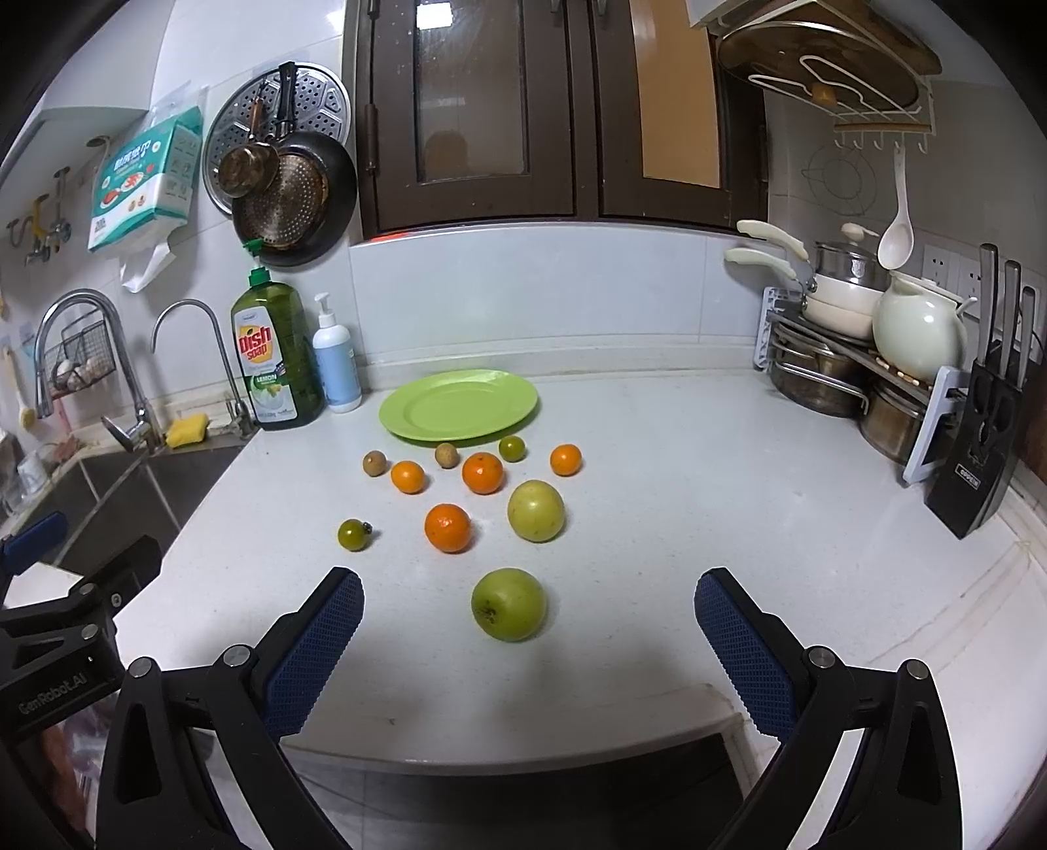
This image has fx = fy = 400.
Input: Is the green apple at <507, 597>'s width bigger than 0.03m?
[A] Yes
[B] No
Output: [A] Yes
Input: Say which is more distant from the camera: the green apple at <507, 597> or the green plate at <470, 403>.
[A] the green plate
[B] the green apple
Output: [A] the green plate
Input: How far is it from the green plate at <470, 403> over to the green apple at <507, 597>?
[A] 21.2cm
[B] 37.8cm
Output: [B] 37.8cm
